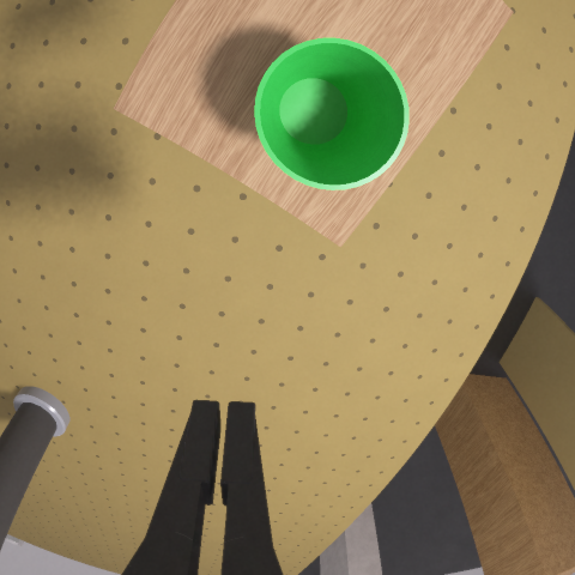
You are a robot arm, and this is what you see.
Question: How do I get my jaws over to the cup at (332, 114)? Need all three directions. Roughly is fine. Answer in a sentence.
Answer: I can touch the cup at (332, 114) with my fingertips by moving 7 cm to the right, 9 cm up and 21 cm forward.

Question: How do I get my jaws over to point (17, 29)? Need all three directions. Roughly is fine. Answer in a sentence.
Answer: I can touch point (17, 29) with my fingertips by moving 21 cm to the left, 20 cm up and 23 cm forward.

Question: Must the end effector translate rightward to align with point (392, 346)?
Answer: yes

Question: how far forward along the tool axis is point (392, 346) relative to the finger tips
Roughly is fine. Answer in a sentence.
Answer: Projected onto the approach axis, the distance from the fingertips to point (392, 346) comes to 21 cm.

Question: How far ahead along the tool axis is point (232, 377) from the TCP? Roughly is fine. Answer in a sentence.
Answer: Point (232, 377) lies ahead of the gripper tips, along the gripper axis, by 22 cm.

